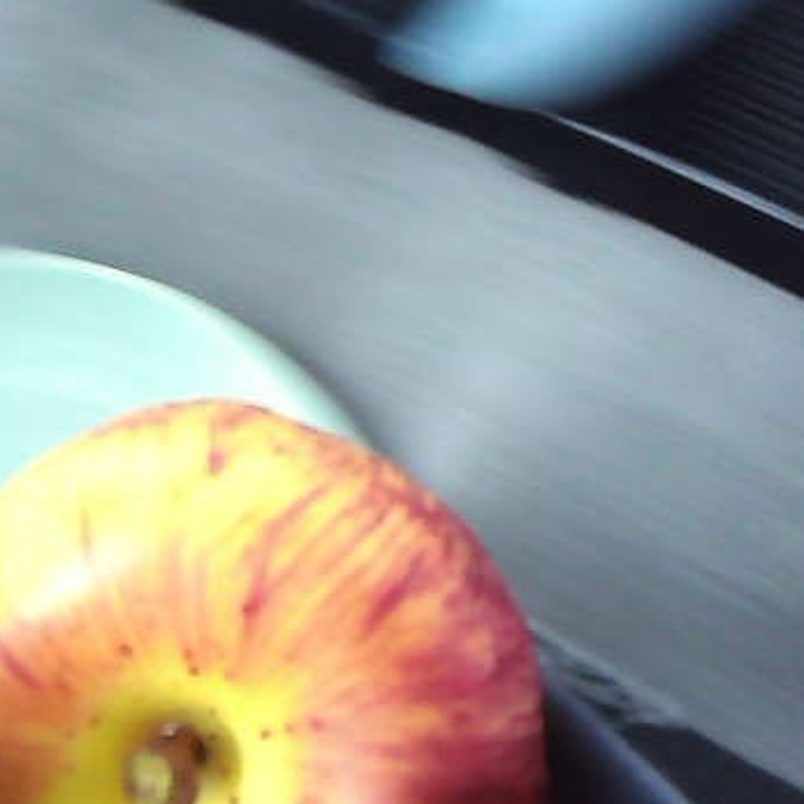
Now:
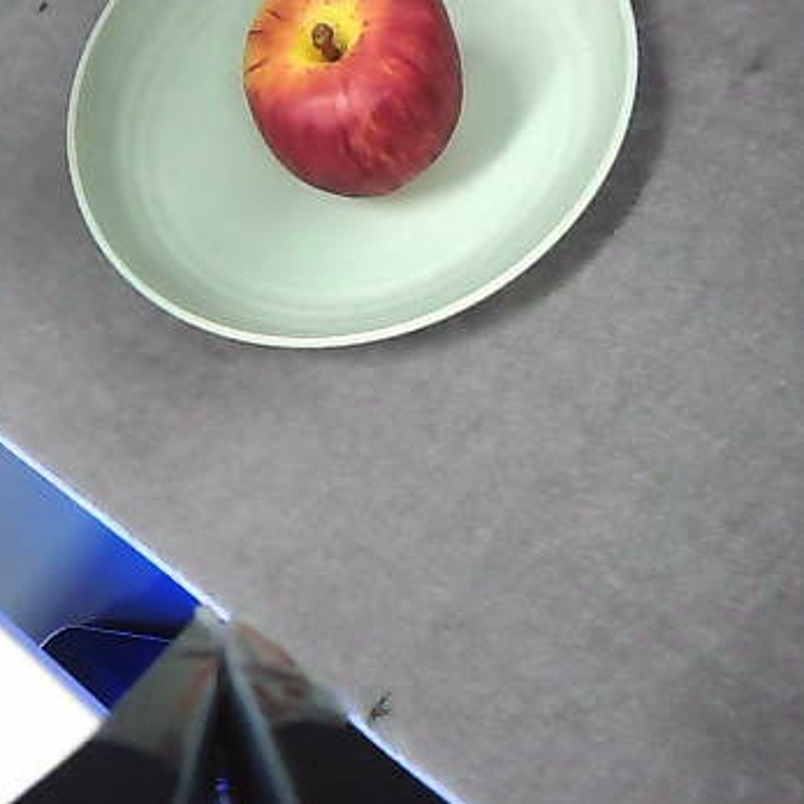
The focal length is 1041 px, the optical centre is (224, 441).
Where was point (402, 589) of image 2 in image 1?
out of view
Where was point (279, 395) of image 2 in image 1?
out of view
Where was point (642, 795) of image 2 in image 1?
out of view
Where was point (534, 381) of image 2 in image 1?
out of view
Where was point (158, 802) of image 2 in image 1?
on the gripper
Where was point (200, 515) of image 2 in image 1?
out of view
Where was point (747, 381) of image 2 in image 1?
out of view
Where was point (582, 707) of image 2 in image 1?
out of view
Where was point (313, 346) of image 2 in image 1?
out of view
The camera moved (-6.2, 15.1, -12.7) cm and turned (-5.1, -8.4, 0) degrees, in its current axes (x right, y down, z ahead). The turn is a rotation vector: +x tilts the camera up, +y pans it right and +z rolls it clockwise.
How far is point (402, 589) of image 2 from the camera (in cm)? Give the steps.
Same point in image 1: out of view, so can't triangulate
Depth: about 33.6 cm
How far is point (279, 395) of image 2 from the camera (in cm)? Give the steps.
Same point in image 1: out of view, so can't triangulate
Depth: about 36.7 cm
